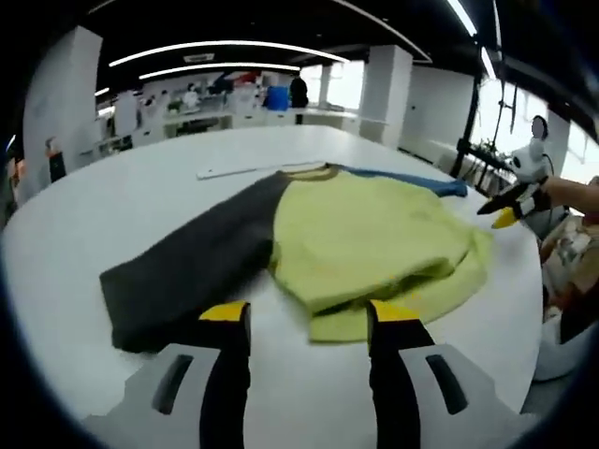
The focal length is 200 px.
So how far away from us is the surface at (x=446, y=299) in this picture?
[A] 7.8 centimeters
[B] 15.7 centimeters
[B] 15.7 centimeters
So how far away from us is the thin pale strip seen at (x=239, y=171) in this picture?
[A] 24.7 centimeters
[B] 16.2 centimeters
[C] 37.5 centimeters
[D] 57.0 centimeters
[C] 37.5 centimeters
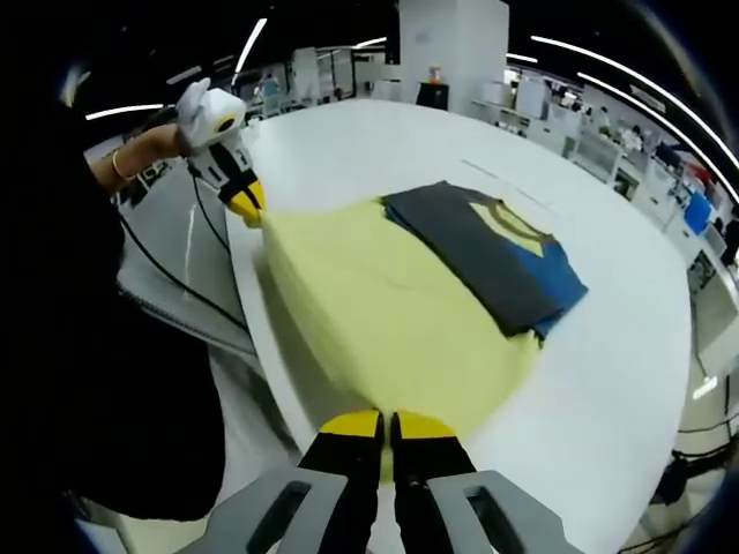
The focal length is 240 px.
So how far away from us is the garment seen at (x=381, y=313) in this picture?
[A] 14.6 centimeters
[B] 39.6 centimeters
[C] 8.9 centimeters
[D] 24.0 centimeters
[D] 24.0 centimeters
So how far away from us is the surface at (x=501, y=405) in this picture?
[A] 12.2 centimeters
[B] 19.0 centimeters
[B] 19.0 centimeters
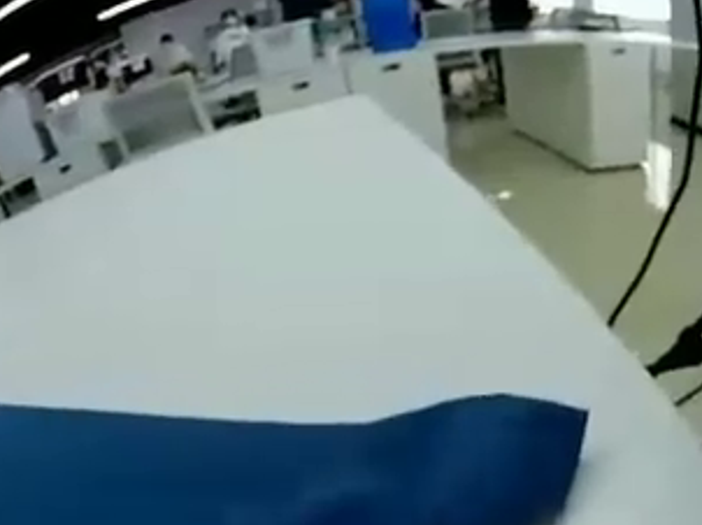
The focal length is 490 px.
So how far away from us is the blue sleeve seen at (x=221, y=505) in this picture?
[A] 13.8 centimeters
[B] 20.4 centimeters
[A] 13.8 centimeters
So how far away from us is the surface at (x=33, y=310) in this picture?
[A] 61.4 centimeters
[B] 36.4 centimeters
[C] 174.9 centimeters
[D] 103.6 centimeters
[B] 36.4 centimeters
